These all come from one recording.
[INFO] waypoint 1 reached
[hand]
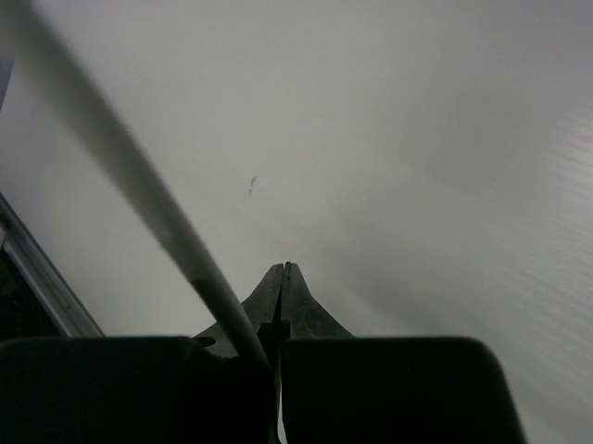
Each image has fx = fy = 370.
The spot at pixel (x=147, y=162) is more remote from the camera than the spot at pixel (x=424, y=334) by 130 mm.
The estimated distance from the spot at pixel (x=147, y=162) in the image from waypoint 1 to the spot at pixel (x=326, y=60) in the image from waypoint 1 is 175 mm.
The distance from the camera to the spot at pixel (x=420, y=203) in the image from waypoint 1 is 181 mm.
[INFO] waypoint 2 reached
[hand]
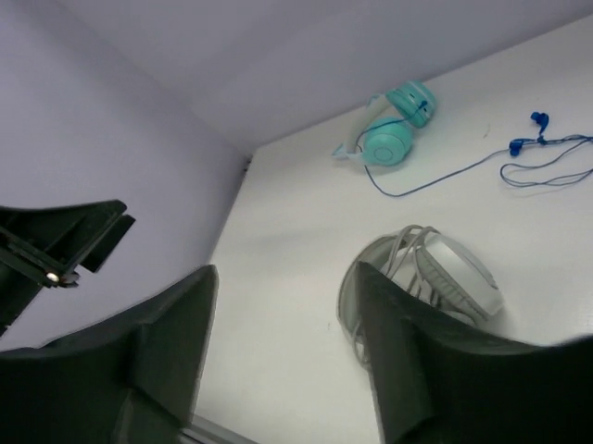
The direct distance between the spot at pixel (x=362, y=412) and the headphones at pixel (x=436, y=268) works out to 215 mm.
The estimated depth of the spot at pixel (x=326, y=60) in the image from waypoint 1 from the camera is 216 mm.
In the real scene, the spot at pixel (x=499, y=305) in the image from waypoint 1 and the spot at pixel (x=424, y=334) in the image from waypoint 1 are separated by 37 mm, point to point.
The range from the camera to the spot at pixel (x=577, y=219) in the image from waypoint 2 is 415 mm.
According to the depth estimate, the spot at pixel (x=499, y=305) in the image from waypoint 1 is 160 mm from the camera.
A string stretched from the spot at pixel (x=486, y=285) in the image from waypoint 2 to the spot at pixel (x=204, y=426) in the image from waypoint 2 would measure 530 mm.
